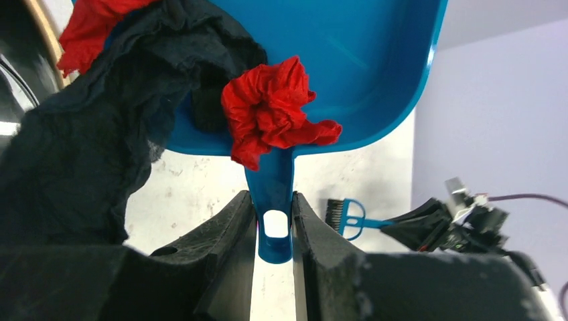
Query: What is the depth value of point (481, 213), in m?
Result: 0.567 m
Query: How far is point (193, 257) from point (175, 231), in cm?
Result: 39.0 cm
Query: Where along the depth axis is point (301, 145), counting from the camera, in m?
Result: 0.116 m
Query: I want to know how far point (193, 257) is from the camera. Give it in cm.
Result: 6.7 cm
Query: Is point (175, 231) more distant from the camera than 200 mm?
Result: Yes
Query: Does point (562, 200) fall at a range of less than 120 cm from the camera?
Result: Yes
